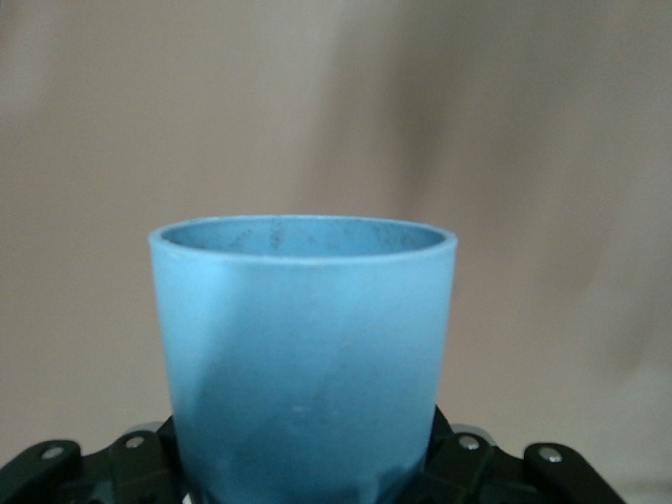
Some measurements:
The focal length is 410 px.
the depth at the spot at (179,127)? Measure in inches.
19.9 inches, roughly.
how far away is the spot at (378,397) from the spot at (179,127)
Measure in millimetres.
Straight line: 505 millimetres.
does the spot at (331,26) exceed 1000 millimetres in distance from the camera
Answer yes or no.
no
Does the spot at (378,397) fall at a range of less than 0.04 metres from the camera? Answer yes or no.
no
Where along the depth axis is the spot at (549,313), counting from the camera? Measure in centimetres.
The spot at (549,313) sits about 55.1 centimetres away.
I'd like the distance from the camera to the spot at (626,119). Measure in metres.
About 0.512 metres from the camera.
